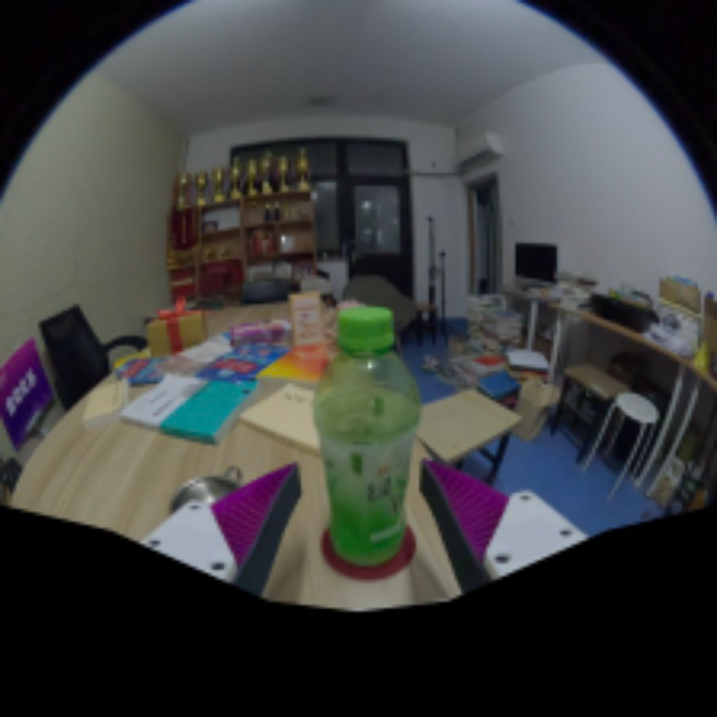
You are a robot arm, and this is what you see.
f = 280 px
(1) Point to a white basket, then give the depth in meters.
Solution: The camera can't see the white basket from here.
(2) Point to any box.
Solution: (312,321)
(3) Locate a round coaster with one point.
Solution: (353,568)
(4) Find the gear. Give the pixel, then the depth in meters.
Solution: There isn't a gear in this view.
